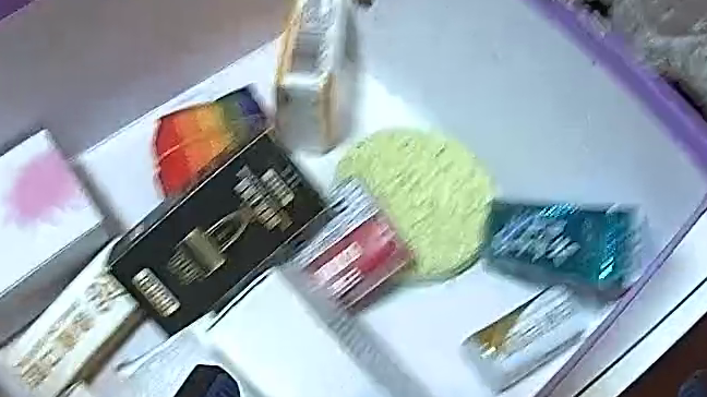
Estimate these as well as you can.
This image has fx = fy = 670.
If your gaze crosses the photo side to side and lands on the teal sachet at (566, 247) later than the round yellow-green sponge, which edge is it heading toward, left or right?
Right
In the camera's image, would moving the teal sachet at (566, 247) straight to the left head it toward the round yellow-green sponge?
Yes
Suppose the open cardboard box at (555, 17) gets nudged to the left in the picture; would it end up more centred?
Yes
